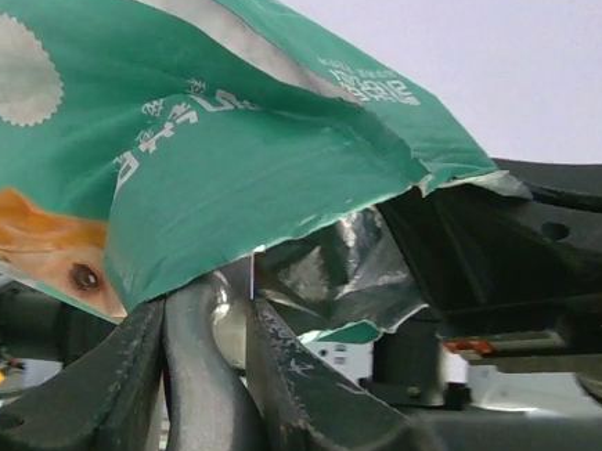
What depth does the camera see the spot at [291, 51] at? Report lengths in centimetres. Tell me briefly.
It's roughly 17.1 centimeters from the lens.
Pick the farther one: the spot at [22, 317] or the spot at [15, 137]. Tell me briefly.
The spot at [22, 317], I'd say.
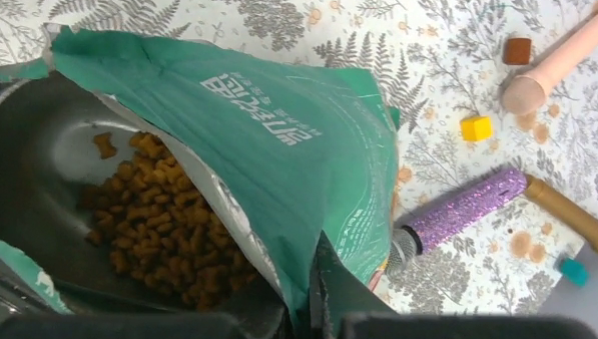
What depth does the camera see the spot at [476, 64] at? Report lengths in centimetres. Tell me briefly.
It's roughly 54.8 centimeters from the lens.
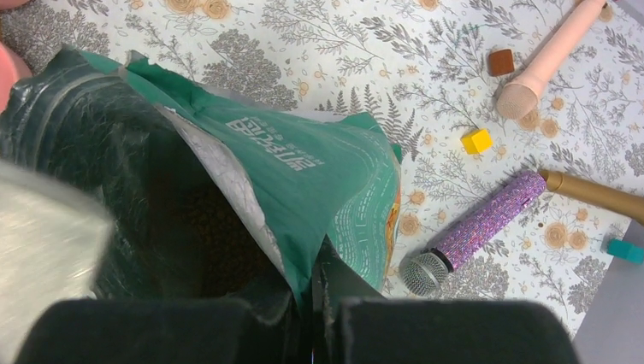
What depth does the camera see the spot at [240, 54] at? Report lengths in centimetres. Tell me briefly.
It's roughly 45.5 centimeters from the lens.
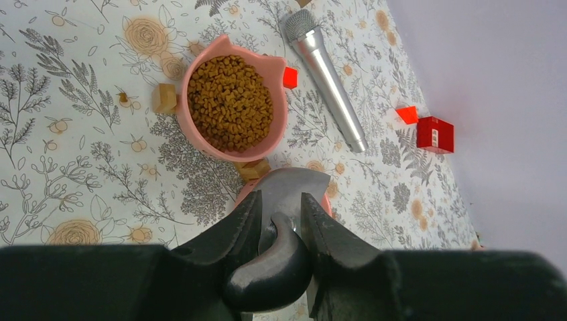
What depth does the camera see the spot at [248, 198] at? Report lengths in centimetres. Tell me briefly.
It's roughly 13.3 centimeters from the lens.
